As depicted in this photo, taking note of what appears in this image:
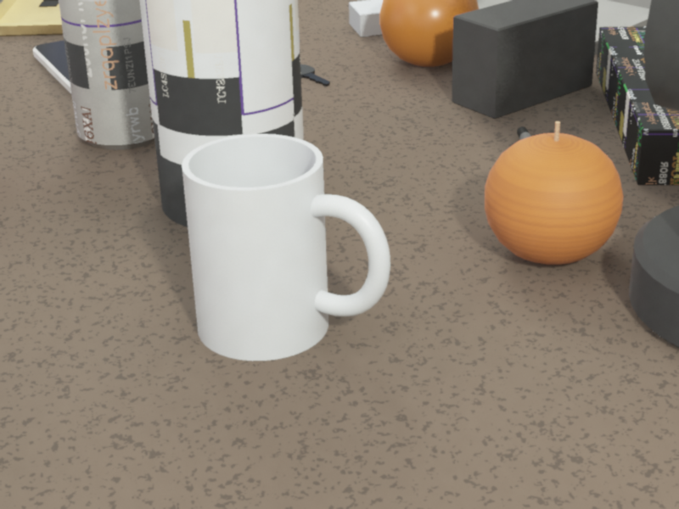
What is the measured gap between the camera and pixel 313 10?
3.524ft

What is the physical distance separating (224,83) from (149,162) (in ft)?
0.499

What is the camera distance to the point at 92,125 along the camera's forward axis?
78.6cm

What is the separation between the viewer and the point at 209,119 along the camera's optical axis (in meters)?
0.652

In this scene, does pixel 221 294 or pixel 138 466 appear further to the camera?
pixel 221 294

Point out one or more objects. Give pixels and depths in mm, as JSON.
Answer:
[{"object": "mug", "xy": [269, 246], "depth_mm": 536}, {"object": "box", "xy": [636, 107], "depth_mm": 740}]

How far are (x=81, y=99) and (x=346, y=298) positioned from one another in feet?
1.013

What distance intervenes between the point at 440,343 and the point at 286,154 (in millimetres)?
118

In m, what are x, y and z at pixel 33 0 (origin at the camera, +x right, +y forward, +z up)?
(-0.280, 1.084, 0.233)

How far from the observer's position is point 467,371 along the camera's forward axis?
0.551 metres

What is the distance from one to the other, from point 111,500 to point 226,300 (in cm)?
11.5

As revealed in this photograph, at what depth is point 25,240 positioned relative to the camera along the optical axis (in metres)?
0.682

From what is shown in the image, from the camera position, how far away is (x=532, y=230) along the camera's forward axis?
0.607m

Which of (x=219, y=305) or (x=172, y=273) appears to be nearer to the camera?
(x=219, y=305)

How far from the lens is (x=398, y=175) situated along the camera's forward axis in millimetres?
749

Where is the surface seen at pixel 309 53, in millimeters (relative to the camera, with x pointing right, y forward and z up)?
(-25, 966, 164)

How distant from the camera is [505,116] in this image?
0.832 m

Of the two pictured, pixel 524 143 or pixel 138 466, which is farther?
pixel 524 143
